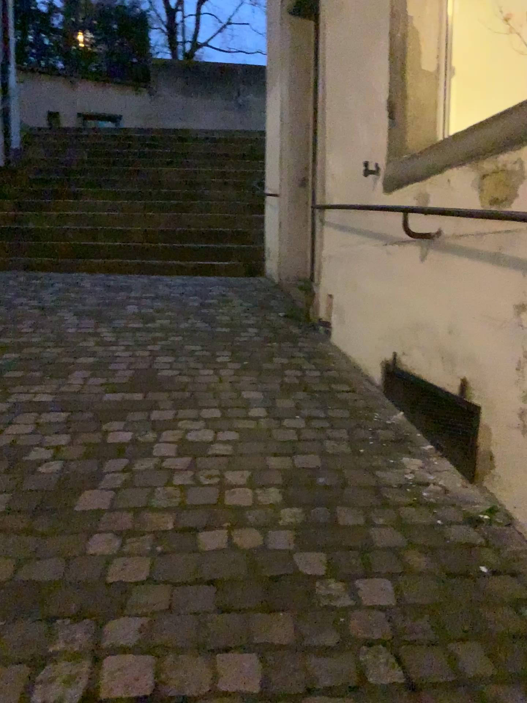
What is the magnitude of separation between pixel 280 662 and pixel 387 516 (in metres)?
0.61

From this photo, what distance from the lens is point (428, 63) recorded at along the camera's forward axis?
2.48 metres

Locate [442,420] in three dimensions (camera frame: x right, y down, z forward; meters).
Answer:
(0.64, 0.27, 2.08)

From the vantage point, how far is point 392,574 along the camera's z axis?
1.37 meters

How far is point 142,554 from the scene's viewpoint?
1.42 metres

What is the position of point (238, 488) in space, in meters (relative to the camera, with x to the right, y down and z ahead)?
(-0.07, 0.44, 1.75)

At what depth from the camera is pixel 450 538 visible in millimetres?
1529

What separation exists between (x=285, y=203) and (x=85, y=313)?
1979mm

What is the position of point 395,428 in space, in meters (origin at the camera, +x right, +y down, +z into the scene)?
(0.51, 0.32, 2.22)

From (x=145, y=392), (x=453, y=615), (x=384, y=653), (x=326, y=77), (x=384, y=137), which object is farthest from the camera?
(x=326, y=77)

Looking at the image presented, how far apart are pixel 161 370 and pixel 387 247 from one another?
1.20 meters

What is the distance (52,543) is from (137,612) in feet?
1.17

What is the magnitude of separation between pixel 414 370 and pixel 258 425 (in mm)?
654

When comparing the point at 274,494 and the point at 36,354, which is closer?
the point at 274,494

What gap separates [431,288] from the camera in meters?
2.14

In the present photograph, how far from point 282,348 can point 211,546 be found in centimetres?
187

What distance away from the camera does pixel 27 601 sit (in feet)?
4.13

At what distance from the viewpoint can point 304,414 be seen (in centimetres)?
232

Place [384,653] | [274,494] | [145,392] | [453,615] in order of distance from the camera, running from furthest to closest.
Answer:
[145,392]
[274,494]
[453,615]
[384,653]

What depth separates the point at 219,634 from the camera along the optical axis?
1.17m

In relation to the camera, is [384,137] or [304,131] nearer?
[384,137]

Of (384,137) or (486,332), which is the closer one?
(486,332)

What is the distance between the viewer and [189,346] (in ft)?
10.7
